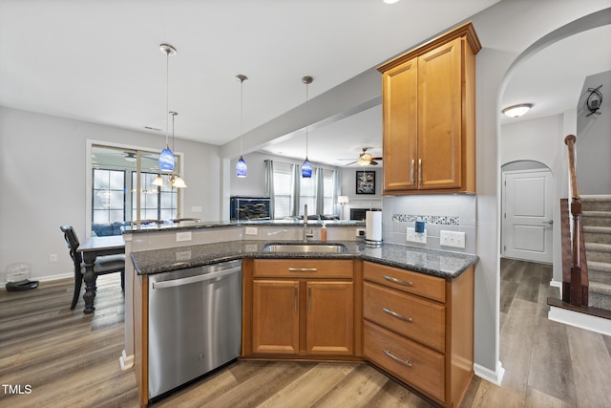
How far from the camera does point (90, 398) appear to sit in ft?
5.13

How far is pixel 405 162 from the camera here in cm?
189

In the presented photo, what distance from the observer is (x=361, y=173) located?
9148 millimetres

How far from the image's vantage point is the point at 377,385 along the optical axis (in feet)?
5.46

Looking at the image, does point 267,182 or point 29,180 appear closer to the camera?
point 29,180

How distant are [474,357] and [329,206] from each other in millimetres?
7159

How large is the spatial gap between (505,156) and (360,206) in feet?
16.0

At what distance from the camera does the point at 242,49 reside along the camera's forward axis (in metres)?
2.25

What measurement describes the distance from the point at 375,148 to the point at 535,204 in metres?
3.57

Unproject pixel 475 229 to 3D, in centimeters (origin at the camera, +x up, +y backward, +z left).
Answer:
(-19, -177, -128)

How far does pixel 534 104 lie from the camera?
362cm

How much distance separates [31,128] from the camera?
3.83m

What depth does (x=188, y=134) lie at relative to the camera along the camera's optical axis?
509cm

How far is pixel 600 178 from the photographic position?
149 inches

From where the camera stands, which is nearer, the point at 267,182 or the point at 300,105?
the point at 300,105

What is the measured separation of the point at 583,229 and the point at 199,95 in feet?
17.4

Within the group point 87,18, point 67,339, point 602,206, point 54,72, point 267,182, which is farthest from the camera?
point 267,182

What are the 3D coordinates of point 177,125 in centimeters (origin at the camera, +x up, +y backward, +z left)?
(149, -450, 245)

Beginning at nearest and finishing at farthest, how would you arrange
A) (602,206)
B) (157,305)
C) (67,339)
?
(157,305)
(67,339)
(602,206)

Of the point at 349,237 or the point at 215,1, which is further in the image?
the point at 349,237

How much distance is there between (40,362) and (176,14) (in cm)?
299

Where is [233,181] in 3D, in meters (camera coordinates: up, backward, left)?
(0.60, -6.23, 1.90)

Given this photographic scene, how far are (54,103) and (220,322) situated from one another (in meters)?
4.25
